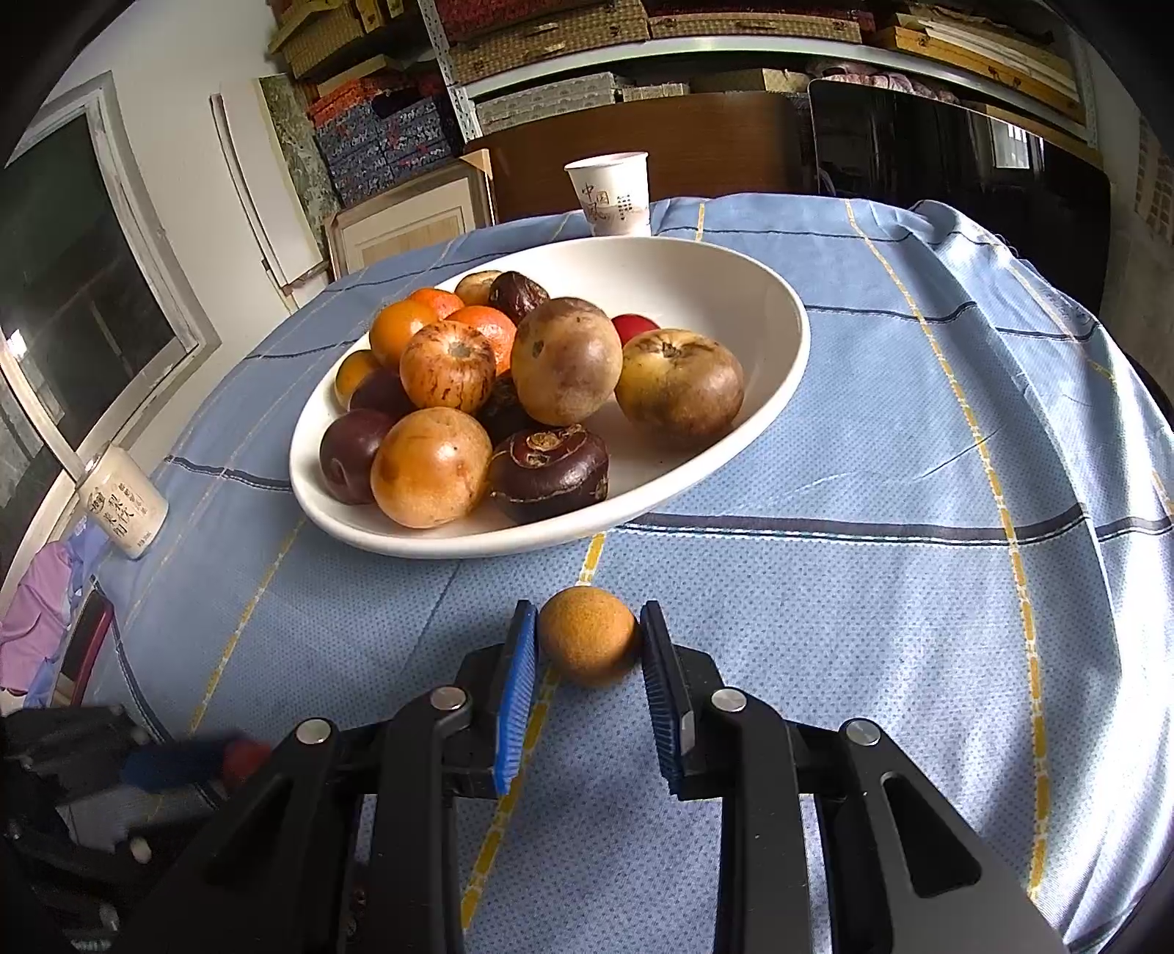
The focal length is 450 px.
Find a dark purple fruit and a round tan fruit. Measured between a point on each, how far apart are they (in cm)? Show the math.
Dark purple fruit: pixel (552, 472), depth ≈ 13.9 cm
Round tan fruit: pixel (430, 472), depth ≈ 13.7 cm
Offset across the image ≈ 3.9 cm
Depth offset = 13.9 - 13.7 = 0.2 cm
Distance = √(offset across the image² + depth offset²) = √(3.9² + 0.2²) = 3.9 cm
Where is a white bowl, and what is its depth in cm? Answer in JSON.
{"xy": [719, 293], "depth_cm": 22.5}
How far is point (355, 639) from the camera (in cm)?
14.9
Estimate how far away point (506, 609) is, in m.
0.145
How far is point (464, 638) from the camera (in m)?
0.141
